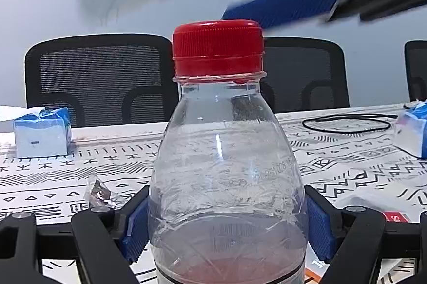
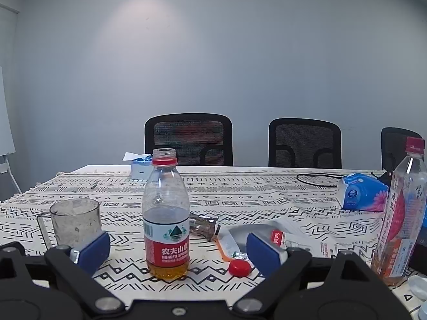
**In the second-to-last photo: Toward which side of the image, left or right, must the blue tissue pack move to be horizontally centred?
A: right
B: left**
A

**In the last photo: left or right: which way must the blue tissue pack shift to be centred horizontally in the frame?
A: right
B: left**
B

